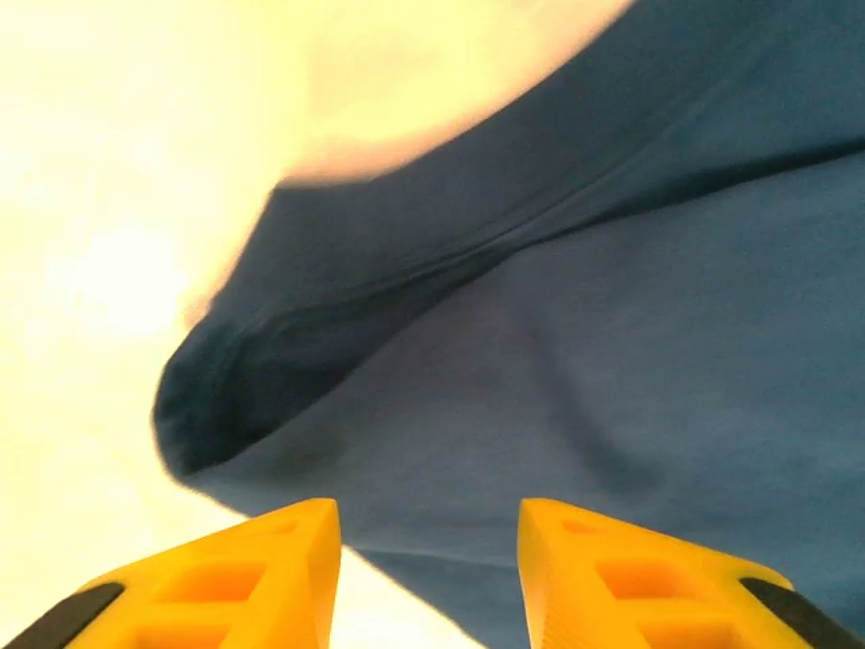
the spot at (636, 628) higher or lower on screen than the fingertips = lower
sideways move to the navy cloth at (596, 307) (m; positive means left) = -0.040
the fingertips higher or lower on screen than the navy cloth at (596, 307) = lower
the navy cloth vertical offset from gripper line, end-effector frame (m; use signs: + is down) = -0.021
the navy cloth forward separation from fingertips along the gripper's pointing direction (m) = 0.047
